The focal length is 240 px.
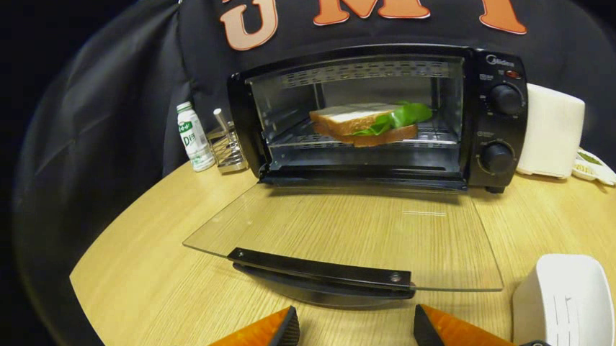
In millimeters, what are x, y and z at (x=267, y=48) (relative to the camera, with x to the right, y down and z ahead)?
(-162, -501, 702)

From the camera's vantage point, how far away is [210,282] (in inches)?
7.64

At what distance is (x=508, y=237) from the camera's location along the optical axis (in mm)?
152

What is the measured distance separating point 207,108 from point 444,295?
3.468 feet

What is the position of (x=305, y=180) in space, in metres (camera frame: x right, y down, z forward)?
(-0.003, 0.010, 0.273)

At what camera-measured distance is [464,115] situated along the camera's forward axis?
7.31 inches

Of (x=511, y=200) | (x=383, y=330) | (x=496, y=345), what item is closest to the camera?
(x=496, y=345)

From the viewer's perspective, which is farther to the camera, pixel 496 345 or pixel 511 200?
pixel 511 200

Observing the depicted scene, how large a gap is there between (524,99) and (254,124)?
0.949 ft

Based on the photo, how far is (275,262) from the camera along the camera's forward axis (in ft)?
0.46

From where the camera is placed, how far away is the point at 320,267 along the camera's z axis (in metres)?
0.13

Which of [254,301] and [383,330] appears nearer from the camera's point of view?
[383,330]

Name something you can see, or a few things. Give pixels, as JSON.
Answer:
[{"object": "counter", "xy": [122, 286]}]

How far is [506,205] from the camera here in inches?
7.53

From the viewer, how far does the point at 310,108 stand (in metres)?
0.40

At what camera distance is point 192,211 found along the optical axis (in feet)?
1.10

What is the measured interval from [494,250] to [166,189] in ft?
1.92

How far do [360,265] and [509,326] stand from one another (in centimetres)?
13.6
